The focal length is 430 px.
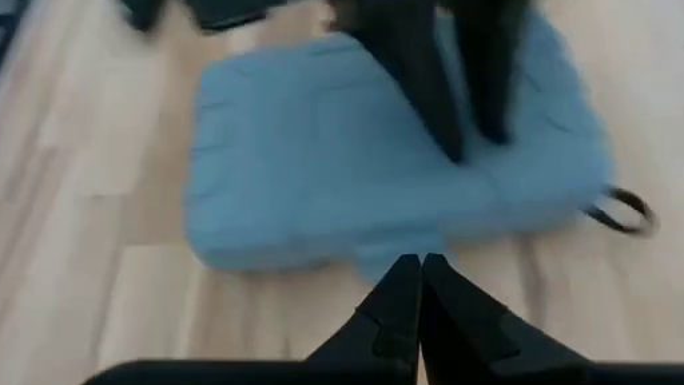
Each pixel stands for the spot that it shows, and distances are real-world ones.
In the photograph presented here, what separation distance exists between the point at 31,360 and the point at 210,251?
0.125m

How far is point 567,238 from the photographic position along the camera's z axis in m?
0.215

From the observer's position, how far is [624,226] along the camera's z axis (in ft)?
0.695

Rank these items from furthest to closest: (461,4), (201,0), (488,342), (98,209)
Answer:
(98,209) > (461,4) > (201,0) > (488,342)

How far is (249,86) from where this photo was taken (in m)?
0.242

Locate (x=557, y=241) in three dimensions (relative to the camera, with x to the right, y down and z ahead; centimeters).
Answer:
(11.1, 2.5, 21.6)

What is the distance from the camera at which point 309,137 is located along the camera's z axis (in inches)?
8.67

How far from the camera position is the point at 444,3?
0.652ft

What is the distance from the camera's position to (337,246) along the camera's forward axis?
0.205 metres

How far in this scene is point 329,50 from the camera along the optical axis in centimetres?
23.9

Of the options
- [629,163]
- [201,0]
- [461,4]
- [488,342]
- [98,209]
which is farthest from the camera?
[98,209]

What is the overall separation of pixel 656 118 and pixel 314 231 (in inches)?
8.03

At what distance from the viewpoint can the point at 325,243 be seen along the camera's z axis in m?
0.204

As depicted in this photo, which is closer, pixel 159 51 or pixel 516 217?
pixel 516 217

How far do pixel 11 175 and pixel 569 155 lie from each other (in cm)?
34.1

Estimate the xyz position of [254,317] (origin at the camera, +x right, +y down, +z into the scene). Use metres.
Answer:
(-0.045, 0.065, 0.229)

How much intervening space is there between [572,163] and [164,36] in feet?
0.980

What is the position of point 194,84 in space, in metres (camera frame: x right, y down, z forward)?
(-0.101, -0.074, 0.309)

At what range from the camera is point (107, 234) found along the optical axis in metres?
0.268

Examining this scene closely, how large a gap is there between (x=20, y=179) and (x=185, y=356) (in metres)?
0.175

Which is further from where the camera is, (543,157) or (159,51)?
(159,51)

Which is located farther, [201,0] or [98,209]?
[98,209]

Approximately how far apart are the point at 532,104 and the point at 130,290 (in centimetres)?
23.5
